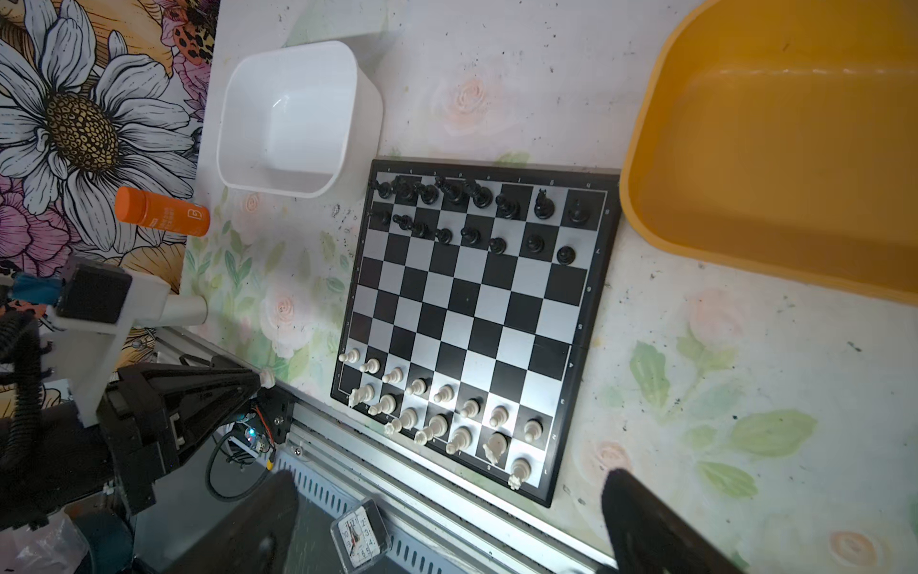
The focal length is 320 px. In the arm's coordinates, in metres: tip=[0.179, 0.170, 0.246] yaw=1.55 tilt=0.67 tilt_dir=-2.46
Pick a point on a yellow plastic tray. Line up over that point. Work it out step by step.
Yellow plastic tray: pixel (770, 178)
Spot straight below the gripper: (558, 368)
Error right in the picture ≈ 0.152 m
Error up in the picture ≈ 0.142 m
Picture right, in the arm's axes = (cos(yaw), sin(yaw)) = (cos(1.55), sin(1.55)) = (0.021, 1.000)
Picture up, in the arm's axes = (-sin(yaw), cos(yaw)) = (-1.000, 0.021)
Move = error right × picture right + error up × picture up = 0.152 × (0.021, 1.000) + 0.142 × (-1.000, 0.021) = (-0.139, 0.155) m
Target = tip + move = (0.179, 0.170) + (-0.139, 0.155) = (0.040, 0.325) m
Distance to move = √((-0.139)² + 0.155²) = 0.208 m
Lined up already (within 0.02 m)? 0.208 ≥ 0.02, so no
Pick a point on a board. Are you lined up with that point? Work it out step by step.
Board: pixel (479, 319)
Spot straight below the gripper: (558, 368)
Error right in the picture ≈ -0.076 m
Error up in the picture ≈ 0.041 m
Picture right, in the arm's axes = (cos(yaw), sin(yaw)) = (cos(1.55), sin(1.55)) = (0.021, 1.000)
Picture up, in the arm's axes = (-sin(yaw), cos(yaw)) = (-1.000, 0.021)
Move = error right × picture right + error up × picture up = -0.076 × (0.021, 1.000) + 0.041 × (-1.000, 0.021) = (-0.043, -0.075) m
Target = tip + move = (0.179, 0.170) + (-0.043, -0.075) = (0.136, 0.095) m
Distance to move = √((-0.043)² + (-0.075)²) = 0.086 m
Lined up (within 0.02 m)? 0.086 ≥ 0.02, so no
